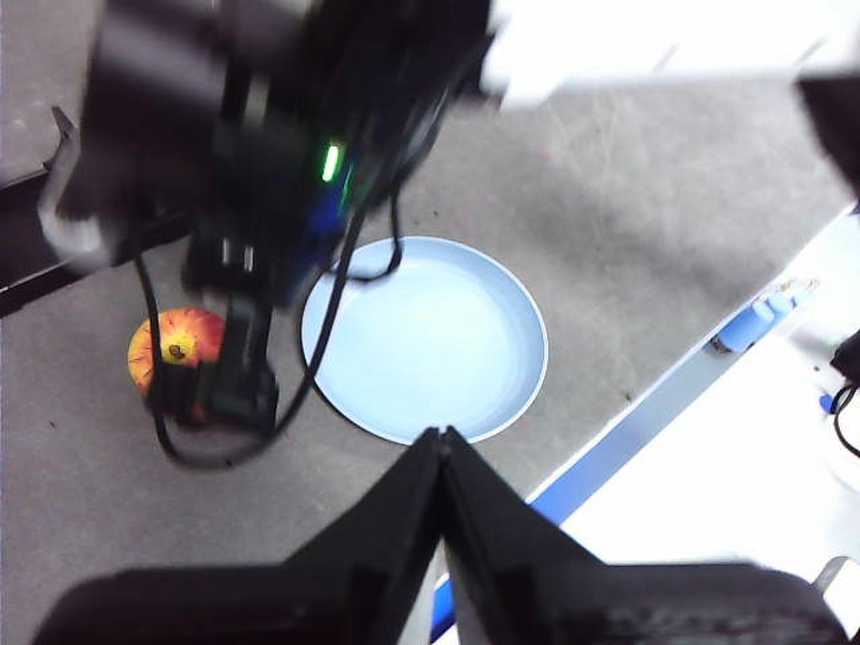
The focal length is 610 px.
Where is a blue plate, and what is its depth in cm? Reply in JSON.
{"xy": [422, 335], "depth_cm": 50.2}
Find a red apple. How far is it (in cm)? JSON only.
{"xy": [174, 346], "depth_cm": 40.6}
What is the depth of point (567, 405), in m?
0.50
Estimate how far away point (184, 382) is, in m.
0.39
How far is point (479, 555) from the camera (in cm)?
8.1
